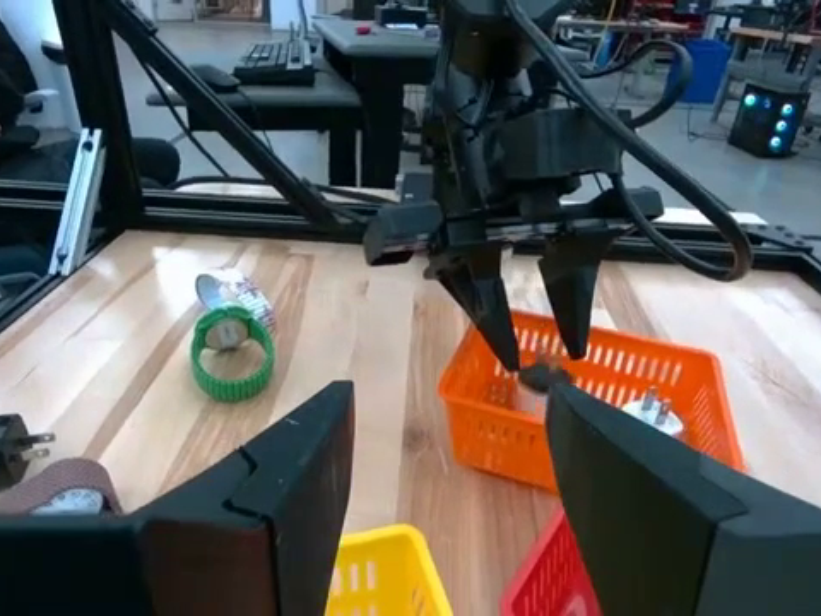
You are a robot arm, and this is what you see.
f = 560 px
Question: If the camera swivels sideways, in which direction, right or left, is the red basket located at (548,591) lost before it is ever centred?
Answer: left

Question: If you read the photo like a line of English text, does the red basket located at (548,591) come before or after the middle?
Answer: after

